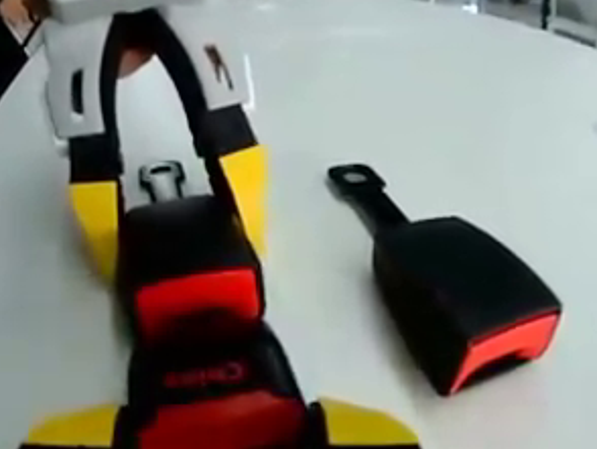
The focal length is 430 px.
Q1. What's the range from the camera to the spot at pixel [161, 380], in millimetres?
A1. ~110 millimetres.

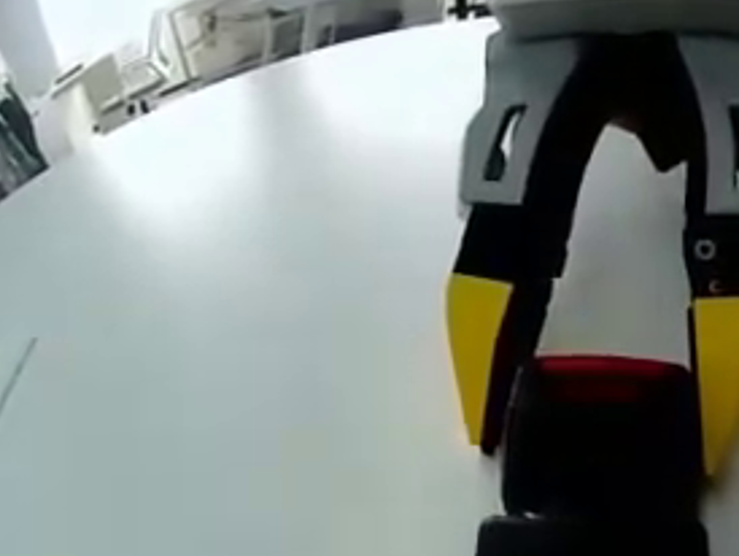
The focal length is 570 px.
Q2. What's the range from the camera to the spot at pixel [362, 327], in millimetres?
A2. ~216 millimetres.

